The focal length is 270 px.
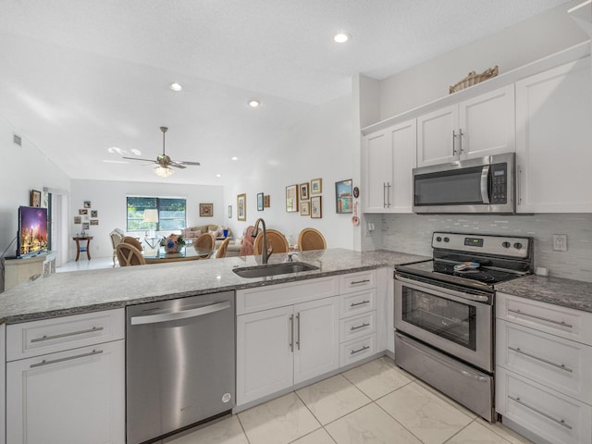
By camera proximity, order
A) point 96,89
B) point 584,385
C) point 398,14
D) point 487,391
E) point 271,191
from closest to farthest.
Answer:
1. point 584,385
2. point 487,391
3. point 398,14
4. point 96,89
5. point 271,191

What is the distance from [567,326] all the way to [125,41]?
3873 mm

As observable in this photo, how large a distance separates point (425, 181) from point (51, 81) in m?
4.64

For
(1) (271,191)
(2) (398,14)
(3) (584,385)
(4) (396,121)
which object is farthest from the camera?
(1) (271,191)

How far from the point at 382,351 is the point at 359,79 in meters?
2.81

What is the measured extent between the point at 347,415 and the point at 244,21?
9.79ft

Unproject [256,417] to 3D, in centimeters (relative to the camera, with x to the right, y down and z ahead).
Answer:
(-25, 126, 177)

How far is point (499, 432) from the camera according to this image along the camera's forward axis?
1629 millimetres

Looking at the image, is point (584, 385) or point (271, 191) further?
point (271, 191)

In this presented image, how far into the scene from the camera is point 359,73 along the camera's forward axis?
9.94ft

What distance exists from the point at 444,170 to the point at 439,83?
1.04 meters

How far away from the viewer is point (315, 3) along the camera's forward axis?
1973 millimetres

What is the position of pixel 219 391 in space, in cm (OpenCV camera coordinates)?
(-47, 104, 168)

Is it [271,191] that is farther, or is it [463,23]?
[271,191]

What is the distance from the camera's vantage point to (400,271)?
226cm

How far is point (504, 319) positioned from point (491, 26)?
2.21 m

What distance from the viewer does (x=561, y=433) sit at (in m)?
1.43

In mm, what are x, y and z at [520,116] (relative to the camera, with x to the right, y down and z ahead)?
(1472, -695, 1803)

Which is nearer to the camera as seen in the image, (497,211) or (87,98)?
(497,211)

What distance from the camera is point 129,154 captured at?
6.38 metres

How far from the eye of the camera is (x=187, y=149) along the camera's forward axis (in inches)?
243

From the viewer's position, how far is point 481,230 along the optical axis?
2273mm

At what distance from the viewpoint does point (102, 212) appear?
8.34m
